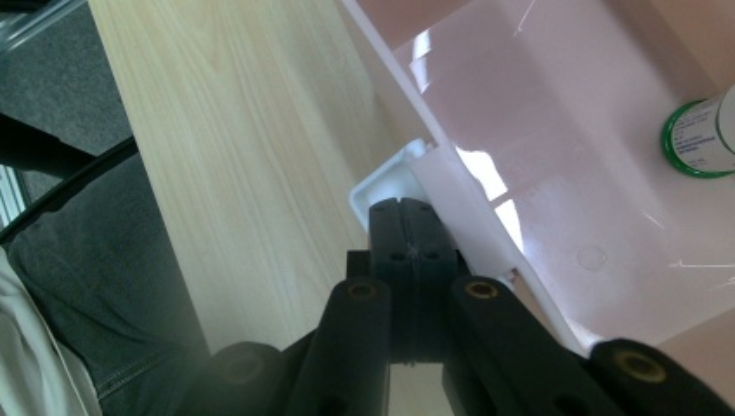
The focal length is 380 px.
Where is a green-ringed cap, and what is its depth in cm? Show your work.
Pixel: (702, 125)
Edge pixels: (697, 101), (697, 177)
Apparent size = 177 - 101 = 76 px
Real size ≈ 3.7 cm
Distance = focal length · real size / apparent size = 380 · 3.7 / 76 = 18.5 cm
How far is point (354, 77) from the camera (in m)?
0.226
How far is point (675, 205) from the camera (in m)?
0.189
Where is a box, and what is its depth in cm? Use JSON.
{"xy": [555, 156], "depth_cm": 20.0}
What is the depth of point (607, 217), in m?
0.195
